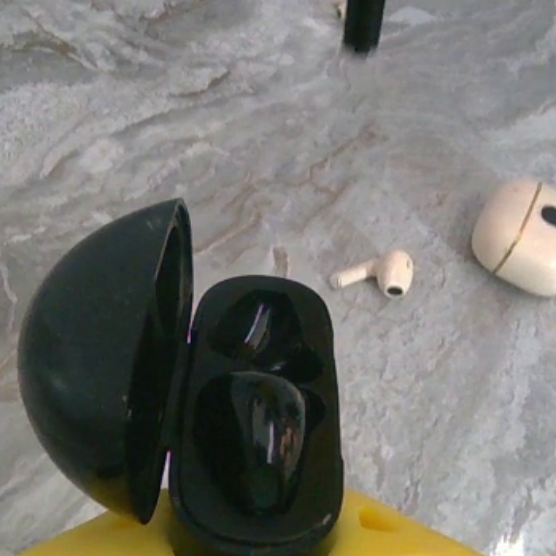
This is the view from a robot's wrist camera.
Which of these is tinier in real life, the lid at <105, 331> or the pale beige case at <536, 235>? The lid.
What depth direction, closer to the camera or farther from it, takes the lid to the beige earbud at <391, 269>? Farther.
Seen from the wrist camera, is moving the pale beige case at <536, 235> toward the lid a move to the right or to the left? Left.
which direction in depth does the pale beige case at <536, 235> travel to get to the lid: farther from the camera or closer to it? Closer.
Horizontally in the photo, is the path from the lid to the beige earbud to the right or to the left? Right.
